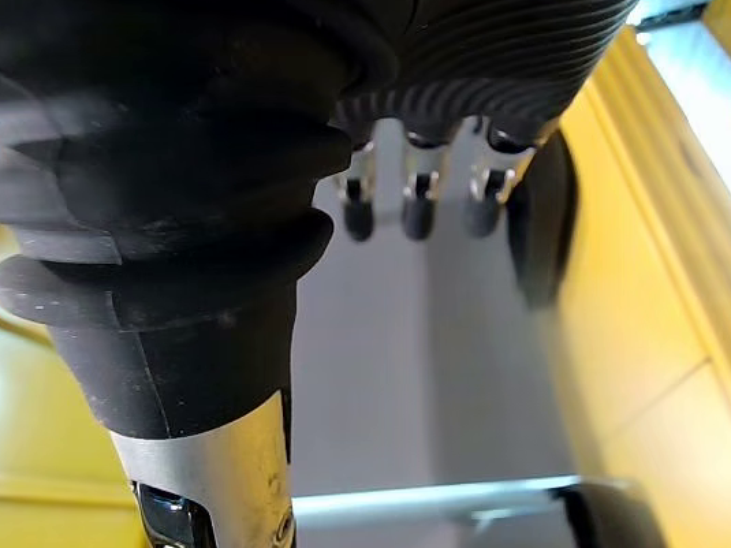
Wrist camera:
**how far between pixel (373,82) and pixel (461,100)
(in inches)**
They're about 1.7 in apart.

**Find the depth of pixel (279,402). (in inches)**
Close to 3.1 in.

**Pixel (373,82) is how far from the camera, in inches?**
2.8 in, roughly.

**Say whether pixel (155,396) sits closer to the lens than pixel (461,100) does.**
yes

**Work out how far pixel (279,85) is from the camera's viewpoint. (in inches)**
Close to 2.1 in.

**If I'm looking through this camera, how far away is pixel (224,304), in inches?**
Pixel (224,304) sits about 2.3 in away.

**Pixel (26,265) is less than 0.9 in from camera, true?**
no

